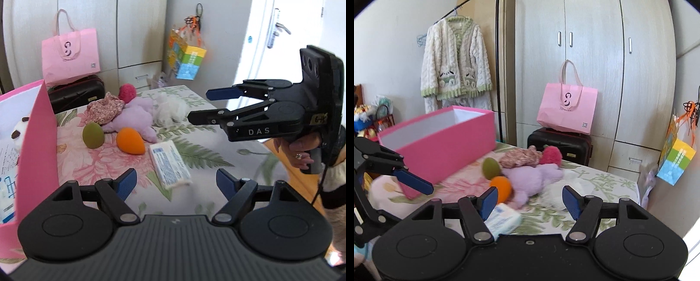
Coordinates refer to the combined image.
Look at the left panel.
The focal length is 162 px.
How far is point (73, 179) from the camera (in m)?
0.209
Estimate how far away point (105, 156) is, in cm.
25.2
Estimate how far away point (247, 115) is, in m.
0.153
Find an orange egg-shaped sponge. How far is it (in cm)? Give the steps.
Location: (130, 140)
Opposite edges: (130, 127), (130, 154)
Span in the image = 154 − 127 = 27 px
True span ≈ 4.3 cm
Distance from the camera = focal length × true span ÷ span in the image = 162 × 4.3 ÷ 27 = 25.8 cm
